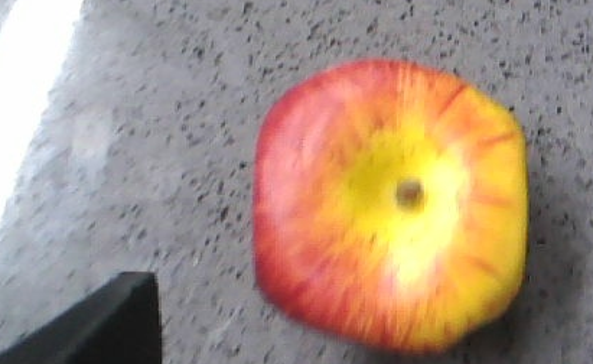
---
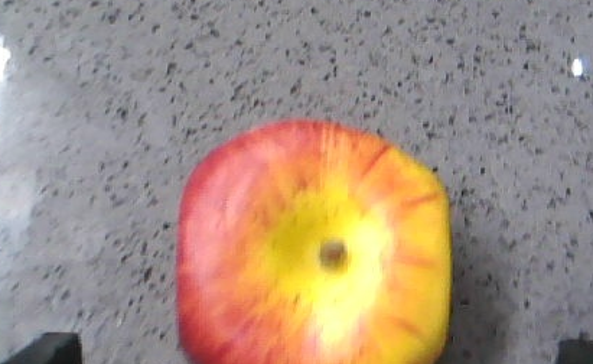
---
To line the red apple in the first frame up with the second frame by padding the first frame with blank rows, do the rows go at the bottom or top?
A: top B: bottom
A
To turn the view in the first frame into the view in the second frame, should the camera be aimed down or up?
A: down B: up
B
